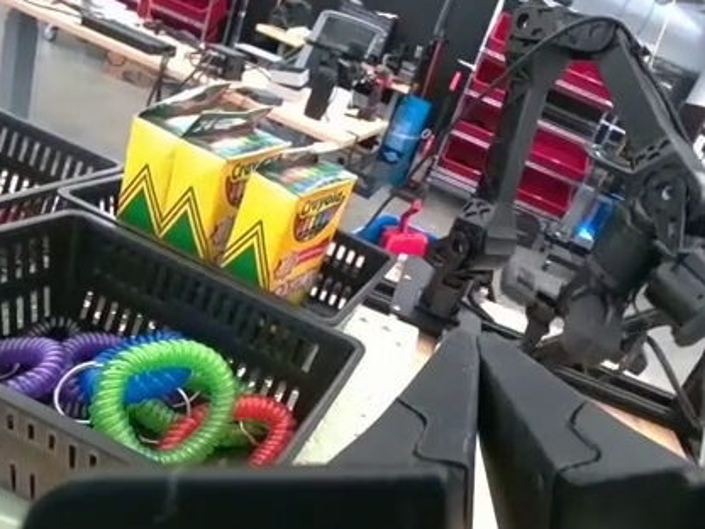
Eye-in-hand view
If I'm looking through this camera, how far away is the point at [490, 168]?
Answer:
25.9 inches
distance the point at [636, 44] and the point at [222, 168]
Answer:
18.9 inches
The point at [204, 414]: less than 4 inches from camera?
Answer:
no
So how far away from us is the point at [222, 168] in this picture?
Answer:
10.8 inches
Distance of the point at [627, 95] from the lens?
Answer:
20.6 inches
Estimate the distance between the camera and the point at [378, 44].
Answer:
114.4 inches
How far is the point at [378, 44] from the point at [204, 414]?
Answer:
116.2 inches
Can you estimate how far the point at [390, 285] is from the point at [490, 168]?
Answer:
8.5 inches
